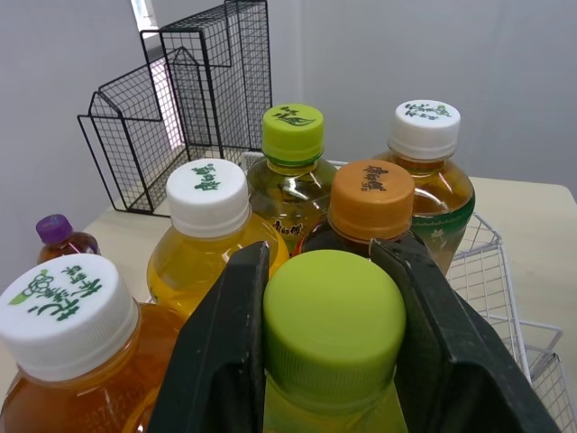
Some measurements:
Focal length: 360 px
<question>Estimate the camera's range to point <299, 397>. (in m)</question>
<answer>Approximately 0.074m.</answer>
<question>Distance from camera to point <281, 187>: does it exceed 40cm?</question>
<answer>No.</answer>
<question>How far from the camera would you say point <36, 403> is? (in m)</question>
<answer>Approximately 0.093m.</answer>
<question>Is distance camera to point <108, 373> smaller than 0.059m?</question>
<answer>No.</answer>
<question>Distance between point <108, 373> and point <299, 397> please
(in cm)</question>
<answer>Approximately 5.5cm.</answer>
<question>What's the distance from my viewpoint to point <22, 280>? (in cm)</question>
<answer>Approximately 9.4cm.</answer>
